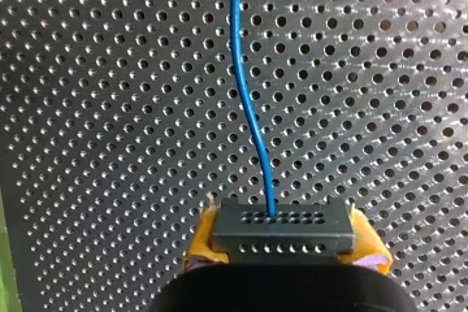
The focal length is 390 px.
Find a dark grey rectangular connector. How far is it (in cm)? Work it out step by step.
Pixel: (303, 237)
Endpoints: (213, 231), (352, 231)
Size in the image = 352 - 213 = 139 px
Real size ≈ 4.1 cm
Depth = focal length · real size / size in the image = 390 · 4.1 / 139 = 11.5 cm
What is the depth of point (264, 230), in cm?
11.4
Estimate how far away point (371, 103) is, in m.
0.324
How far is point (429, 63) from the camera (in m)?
0.303
